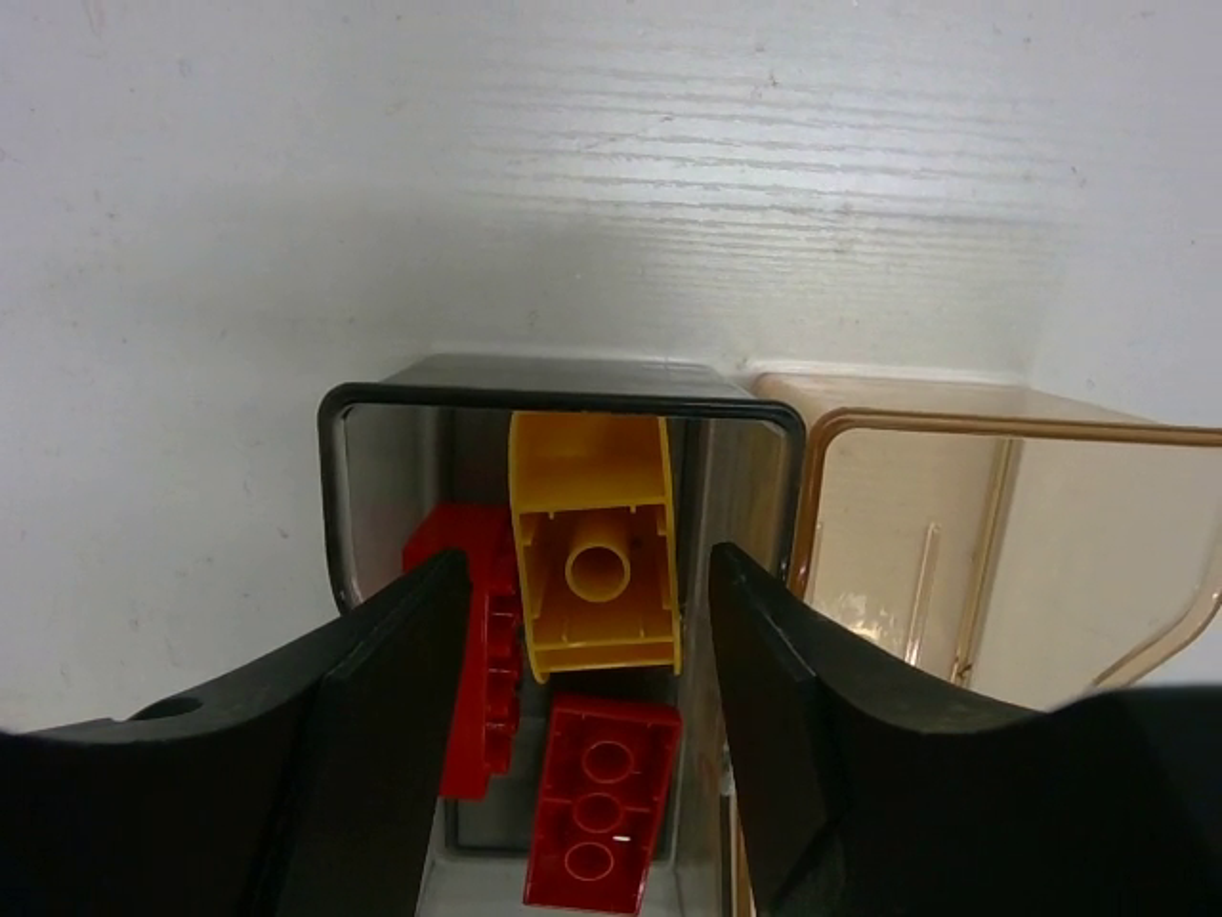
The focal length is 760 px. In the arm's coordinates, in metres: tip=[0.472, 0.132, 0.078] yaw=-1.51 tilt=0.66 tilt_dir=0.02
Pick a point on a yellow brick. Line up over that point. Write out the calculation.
Yellow brick: at (594, 518)
Where the gripper would land: (588, 560)
Gap right in the image ~ 0.001 m
Gap up in the image ~ 0.007 m
Image right, in the arm's axes = (cos(yaw), sin(yaw)) = (cos(-1.51), sin(-1.51)) = (0.061, -0.998)
Image up, in the arm's axes = (-sin(yaw), cos(yaw)) = (0.998, 0.061)
Move = gap right * image right + gap up * image up = 0.001 * (0.061, -0.998) + 0.007 * (0.998, 0.061) = (0.007, -0.001) m
Target = tip + move = (0.472, 0.132) + (0.007, -0.001) = (0.479, 0.131) m
Distance to move = sqrt(0.007**2 + (-0.001)**2) = 0.007 m
Already lined up (within 0.02 m)? 0.007 < 0.02, so yes
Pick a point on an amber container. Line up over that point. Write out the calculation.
Amber container: at (995, 556)
Where the gripper would land: (588, 560)
Gap right in the image ~ 0.109 m
Gap up in the image ~ -0.018 m
Image right, in the arm's axes = (cos(yaw), sin(yaw)) = (cos(-1.51), sin(-1.51)) = (0.061, -0.998)
Image up, in the arm's axes = (-sin(yaw), cos(yaw)) = (0.998, 0.061)
Move = gap right * image right + gap up * image up = 0.109 * (0.061, -0.998) + (-0.018) * (0.998, 0.061) = (-0.011, -0.110) m
Target = tip + move = (0.472, 0.132) + (-0.011, -0.110) = (0.461, 0.022) m
Distance to move = sqrt((-0.011)**2 + (-0.110)**2) = 0.111 m
Already lined up (within 0.02 m)? 0.111 >= 0.02, so no
